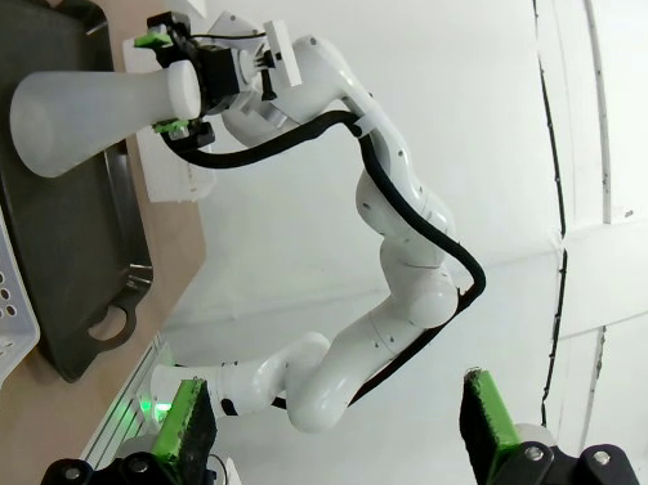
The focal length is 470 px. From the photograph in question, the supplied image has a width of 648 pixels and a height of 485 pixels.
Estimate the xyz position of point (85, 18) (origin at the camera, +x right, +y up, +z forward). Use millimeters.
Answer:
(-304, 286, 495)

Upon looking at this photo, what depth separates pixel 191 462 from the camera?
0.108m

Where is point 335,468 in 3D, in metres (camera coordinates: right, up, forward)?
(0.052, -1.008, 1.912)

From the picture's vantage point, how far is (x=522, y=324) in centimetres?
166.7

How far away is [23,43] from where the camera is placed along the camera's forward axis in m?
0.369

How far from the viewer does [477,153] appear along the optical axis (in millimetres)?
1491

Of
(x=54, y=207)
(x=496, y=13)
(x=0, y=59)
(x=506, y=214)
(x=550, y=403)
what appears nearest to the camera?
(x=0, y=59)

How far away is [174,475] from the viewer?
96 mm

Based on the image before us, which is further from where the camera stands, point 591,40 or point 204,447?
point 591,40

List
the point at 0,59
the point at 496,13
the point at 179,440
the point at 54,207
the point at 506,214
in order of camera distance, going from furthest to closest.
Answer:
the point at 506,214, the point at 496,13, the point at 54,207, the point at 0,59, the point at 179,440

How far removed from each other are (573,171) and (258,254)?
3.889ft

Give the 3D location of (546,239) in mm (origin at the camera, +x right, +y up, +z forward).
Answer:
(809, 9, 1566)

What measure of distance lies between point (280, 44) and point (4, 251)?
1.161 ft

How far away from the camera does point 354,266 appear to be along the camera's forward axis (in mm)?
1691

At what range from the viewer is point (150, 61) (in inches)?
25.44

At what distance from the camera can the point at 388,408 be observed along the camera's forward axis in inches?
70.74

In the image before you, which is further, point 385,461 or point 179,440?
point 385,461

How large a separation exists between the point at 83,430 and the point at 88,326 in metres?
0.114

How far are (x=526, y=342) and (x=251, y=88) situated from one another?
1.583m

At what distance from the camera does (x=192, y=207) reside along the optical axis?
972 millimetres

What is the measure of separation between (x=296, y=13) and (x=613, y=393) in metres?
2.084

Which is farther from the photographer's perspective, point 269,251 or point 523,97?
point 269,251

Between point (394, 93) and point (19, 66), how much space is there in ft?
4.059
